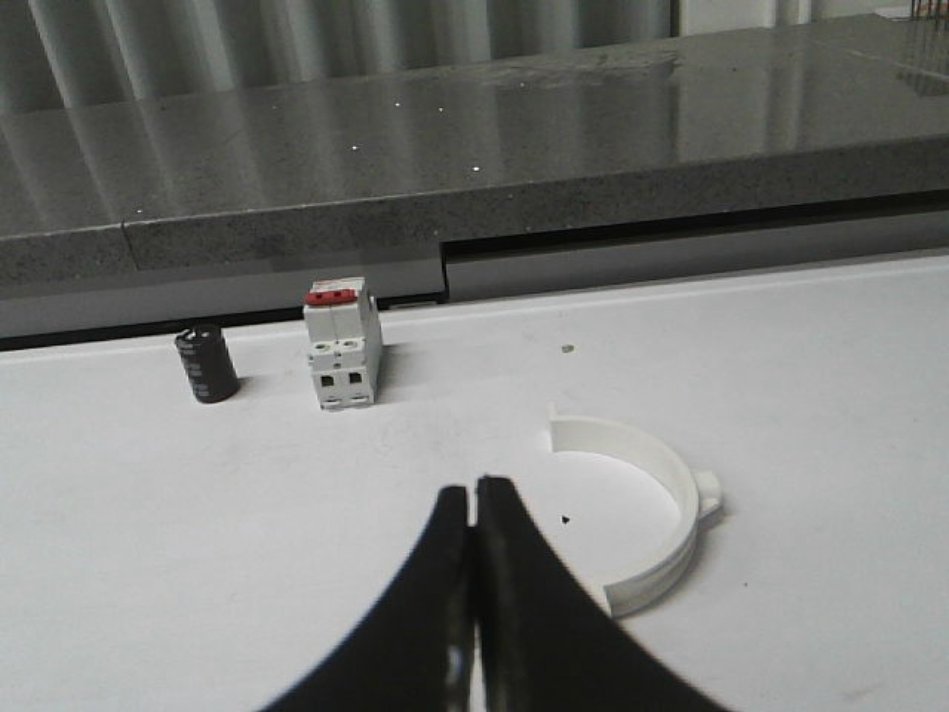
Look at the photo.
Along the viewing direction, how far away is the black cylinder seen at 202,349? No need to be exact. 48 cm.
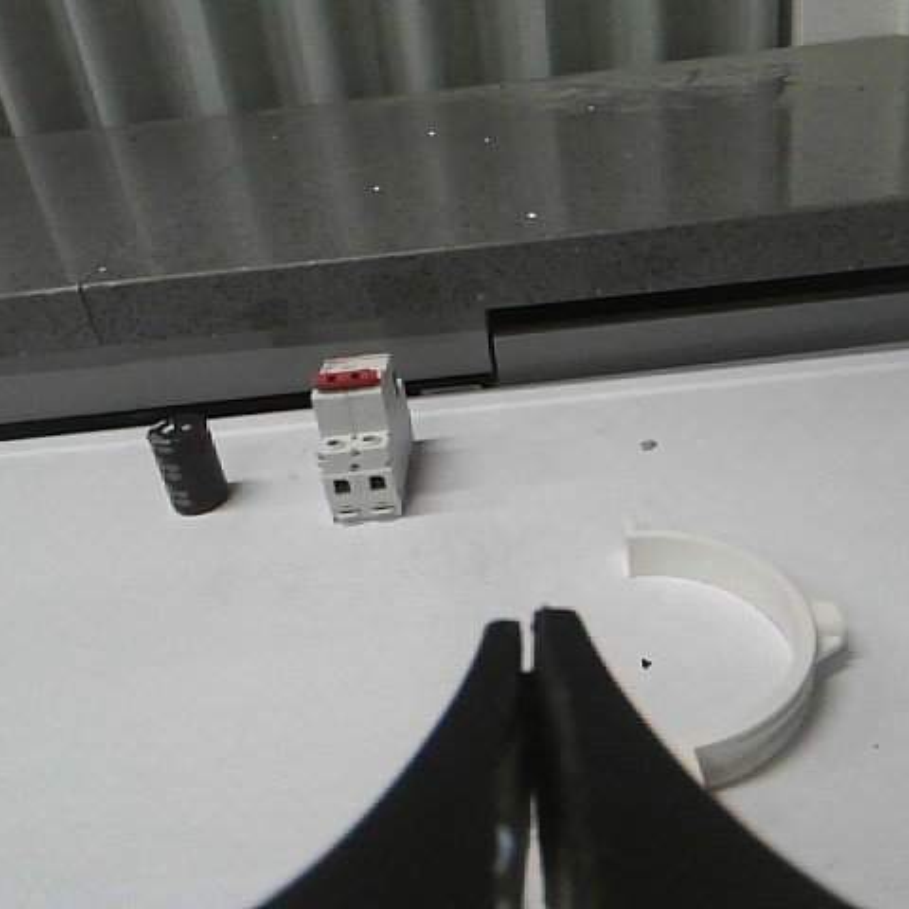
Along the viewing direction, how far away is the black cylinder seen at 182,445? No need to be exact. 48 cm.
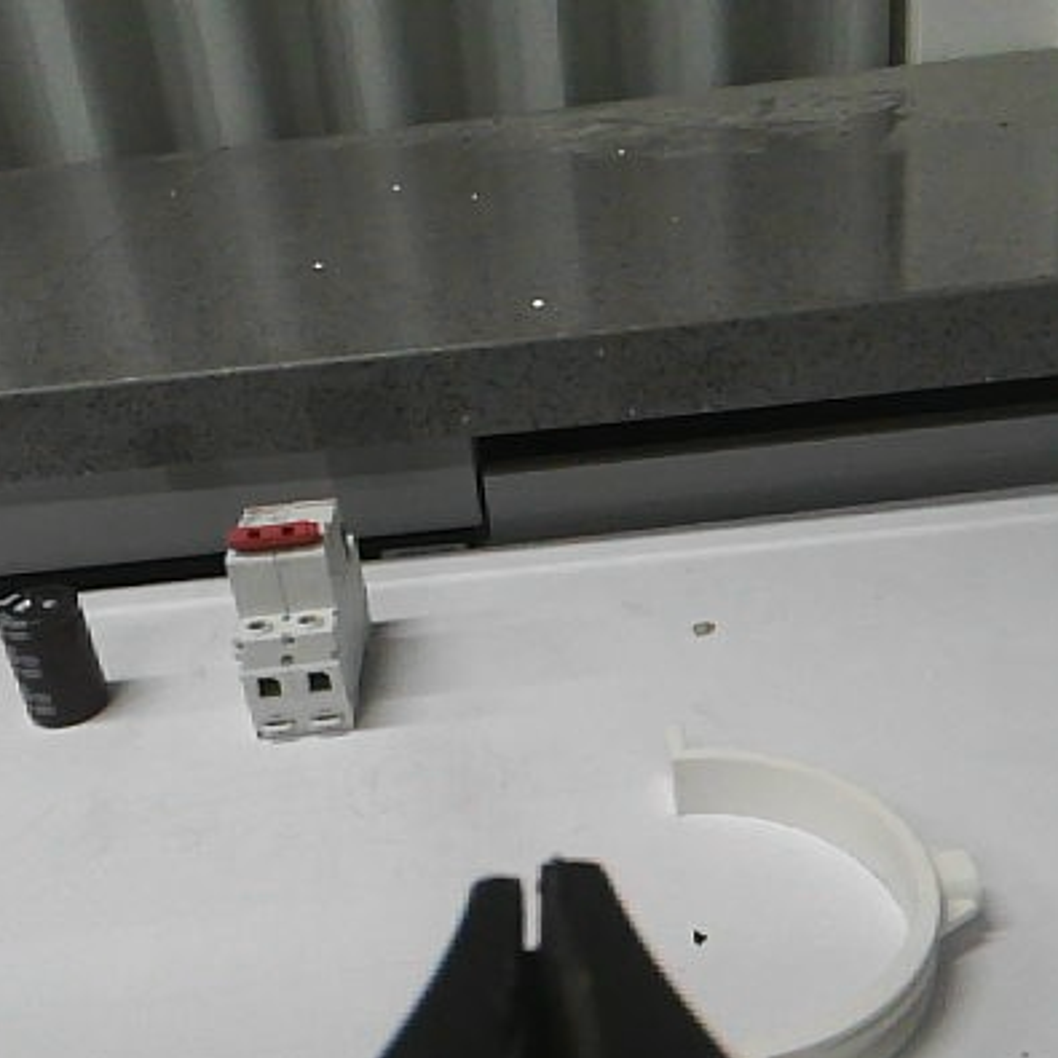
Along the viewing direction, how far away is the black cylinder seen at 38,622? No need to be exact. 48 cm.
